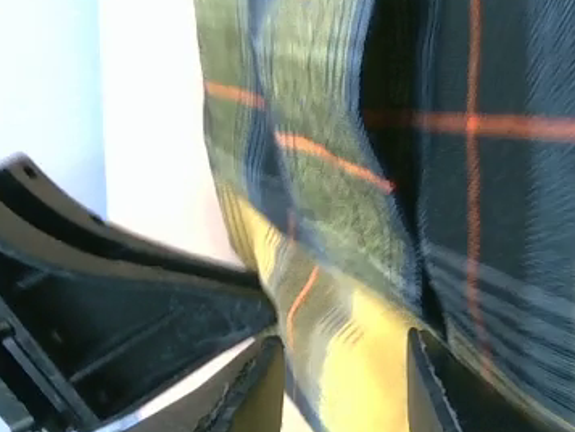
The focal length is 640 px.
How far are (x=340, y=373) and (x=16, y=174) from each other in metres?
0.168

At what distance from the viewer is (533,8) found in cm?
10.4

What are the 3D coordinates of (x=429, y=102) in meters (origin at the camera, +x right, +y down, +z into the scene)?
(0.030, -0.024, 0.137)

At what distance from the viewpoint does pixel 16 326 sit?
0.806 ft

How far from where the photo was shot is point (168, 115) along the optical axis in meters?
0.453

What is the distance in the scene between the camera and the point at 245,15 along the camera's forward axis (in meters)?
0.216

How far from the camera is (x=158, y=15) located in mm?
463

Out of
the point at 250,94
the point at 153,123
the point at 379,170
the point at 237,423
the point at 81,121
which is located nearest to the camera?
the point at 237,423

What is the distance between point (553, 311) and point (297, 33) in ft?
0.334

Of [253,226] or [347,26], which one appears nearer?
[347,26]

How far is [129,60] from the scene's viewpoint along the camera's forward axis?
0.567 metres

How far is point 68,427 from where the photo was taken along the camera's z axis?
0.844 ft

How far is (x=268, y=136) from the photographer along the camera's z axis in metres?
0.211

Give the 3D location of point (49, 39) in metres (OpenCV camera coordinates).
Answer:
(-0.235, -0.175, 0.689)

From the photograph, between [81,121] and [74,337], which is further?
[81,121]

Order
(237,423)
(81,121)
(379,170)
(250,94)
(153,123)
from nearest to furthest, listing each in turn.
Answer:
1. (237,423)
2. (379,170)
3. (250,94)
4. (153,123)
5. (81,121)

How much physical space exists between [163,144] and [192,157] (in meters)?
0.074

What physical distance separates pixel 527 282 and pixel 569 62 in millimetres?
39

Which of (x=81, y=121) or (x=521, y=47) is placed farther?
(x=81, y=121)

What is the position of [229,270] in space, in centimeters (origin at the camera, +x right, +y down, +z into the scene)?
(-2.3, 2.2, 26.7)

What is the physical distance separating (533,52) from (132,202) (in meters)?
0.501

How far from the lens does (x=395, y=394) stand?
0.155 meters

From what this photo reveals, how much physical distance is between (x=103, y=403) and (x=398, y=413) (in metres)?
0.146
